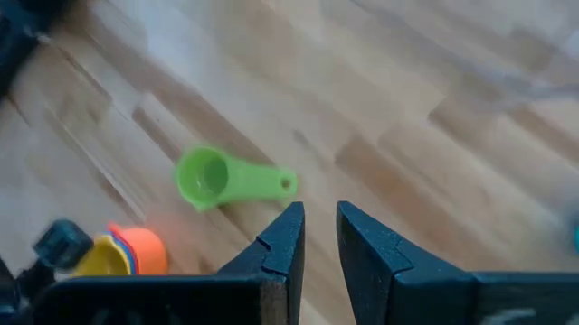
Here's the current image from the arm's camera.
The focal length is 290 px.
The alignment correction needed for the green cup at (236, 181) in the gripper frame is 7.3 centimetres to the left and 7.0 centimetres down.
